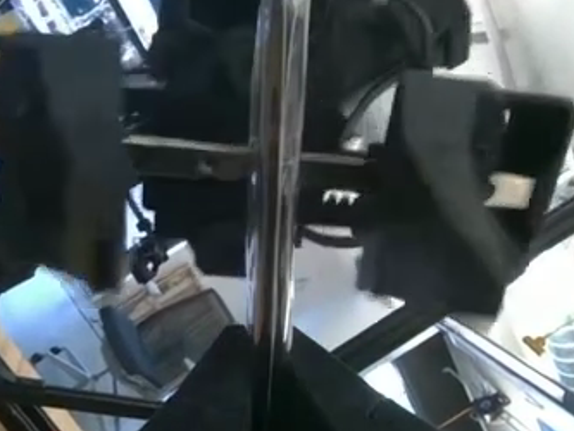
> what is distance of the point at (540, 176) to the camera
The point at (540, 176) sits about 6.6 in away.
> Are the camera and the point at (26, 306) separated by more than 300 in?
no
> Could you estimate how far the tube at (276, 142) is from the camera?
3.3 in from the camera.
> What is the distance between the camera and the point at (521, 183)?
About 6.6 in.
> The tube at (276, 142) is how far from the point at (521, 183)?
roughly 4.3 in
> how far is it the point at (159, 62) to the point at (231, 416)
roughly 4.7 in
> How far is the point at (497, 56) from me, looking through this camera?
About 129.1 in.
